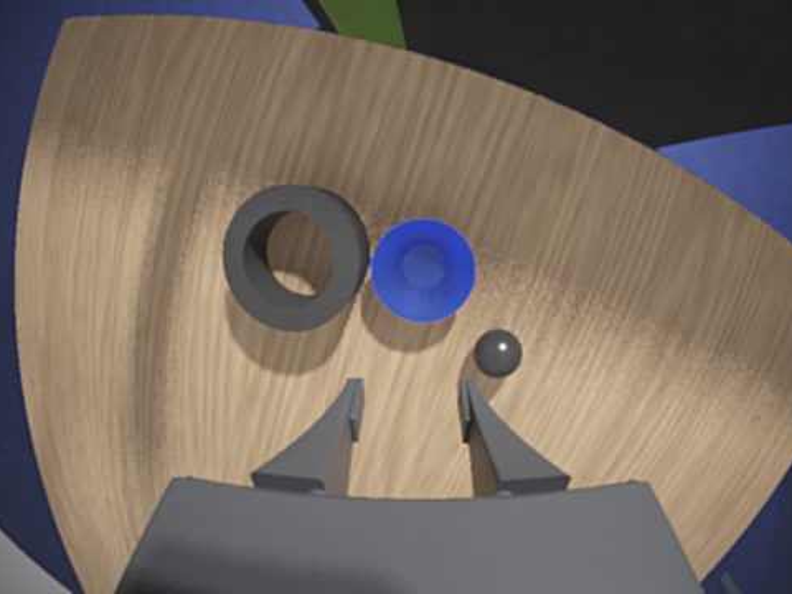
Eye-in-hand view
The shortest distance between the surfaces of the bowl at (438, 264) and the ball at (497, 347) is 0.03 m.
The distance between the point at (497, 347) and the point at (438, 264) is 0.08 m.
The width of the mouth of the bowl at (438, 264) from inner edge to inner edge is 0.08 m.
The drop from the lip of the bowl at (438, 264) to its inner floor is 0.03 m.
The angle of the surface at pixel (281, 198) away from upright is 90 deg.
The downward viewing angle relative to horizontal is 75 deg.
